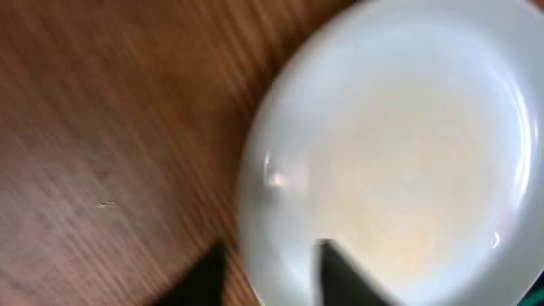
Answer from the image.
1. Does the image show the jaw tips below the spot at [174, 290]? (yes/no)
no
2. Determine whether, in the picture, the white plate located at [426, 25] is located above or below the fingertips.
above
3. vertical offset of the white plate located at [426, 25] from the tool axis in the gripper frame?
up by 7.0 cm
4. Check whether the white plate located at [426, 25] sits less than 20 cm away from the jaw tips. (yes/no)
yes
